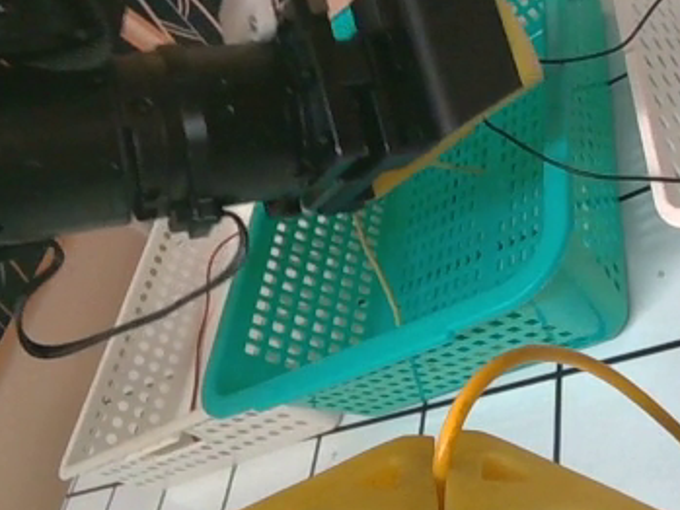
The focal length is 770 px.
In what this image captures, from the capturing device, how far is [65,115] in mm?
224

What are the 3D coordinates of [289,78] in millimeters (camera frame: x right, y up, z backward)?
(-16, 57, -249)

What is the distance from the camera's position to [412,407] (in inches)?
18.95

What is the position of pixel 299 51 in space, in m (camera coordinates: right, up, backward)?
(-0.013, 0.065, -0.244)

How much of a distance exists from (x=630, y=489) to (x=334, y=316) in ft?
0.802

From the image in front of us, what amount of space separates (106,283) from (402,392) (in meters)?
0.655

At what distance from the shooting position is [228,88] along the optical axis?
0.242 meters

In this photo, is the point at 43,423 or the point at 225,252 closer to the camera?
the point at 225,252

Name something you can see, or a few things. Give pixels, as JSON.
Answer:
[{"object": "yellow cable", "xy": [642, 405]}]

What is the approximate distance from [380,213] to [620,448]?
0.294m

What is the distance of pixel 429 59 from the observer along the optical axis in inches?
9.51

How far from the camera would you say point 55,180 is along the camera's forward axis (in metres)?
0.227

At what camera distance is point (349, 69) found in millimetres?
242

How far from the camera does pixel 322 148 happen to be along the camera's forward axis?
24.6 centimetres

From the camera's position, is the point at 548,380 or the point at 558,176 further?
the point at 548,380

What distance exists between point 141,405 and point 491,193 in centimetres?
37.6

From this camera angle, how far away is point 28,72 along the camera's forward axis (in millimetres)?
221

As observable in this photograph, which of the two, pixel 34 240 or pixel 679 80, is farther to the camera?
pixel 679 80
